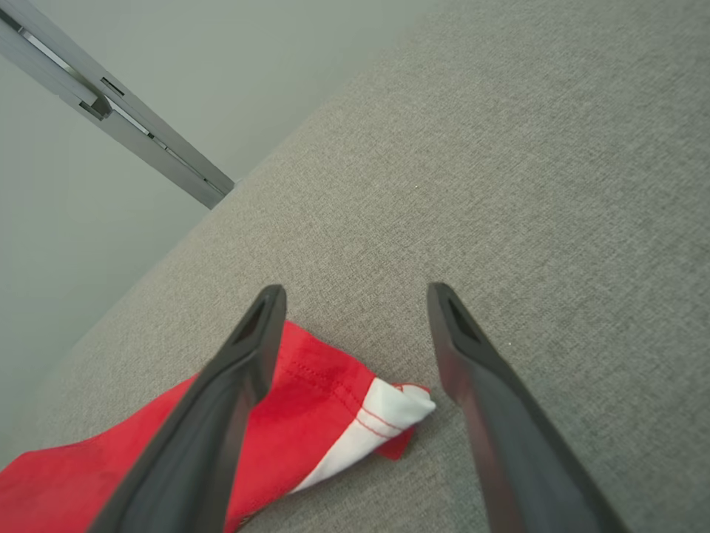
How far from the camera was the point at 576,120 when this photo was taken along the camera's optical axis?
182 millimetres

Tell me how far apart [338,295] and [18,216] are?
584 mm

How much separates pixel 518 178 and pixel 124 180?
57.8cm

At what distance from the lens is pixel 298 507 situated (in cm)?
15.2

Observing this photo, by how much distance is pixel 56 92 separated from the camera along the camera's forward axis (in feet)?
1.492

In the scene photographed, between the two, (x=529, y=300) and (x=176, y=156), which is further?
(x=176, y=156)

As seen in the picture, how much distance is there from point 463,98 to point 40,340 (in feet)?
2.519

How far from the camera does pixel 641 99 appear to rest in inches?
6.72

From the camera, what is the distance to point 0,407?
638mm

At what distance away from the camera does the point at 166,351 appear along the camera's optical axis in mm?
254

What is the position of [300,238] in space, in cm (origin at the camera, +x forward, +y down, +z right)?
(24.0, -1.8, -3.6)

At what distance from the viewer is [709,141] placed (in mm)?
146

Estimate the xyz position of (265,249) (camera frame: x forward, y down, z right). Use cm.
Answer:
(25.5, -1.2, -6.3)

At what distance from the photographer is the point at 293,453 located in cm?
15.6

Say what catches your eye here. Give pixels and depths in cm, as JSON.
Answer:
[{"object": "garment", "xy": [380, 415], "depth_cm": 14.3}]

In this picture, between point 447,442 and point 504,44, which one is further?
point 504,44

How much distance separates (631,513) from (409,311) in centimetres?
10.1

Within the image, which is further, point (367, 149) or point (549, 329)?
point (367, 149)
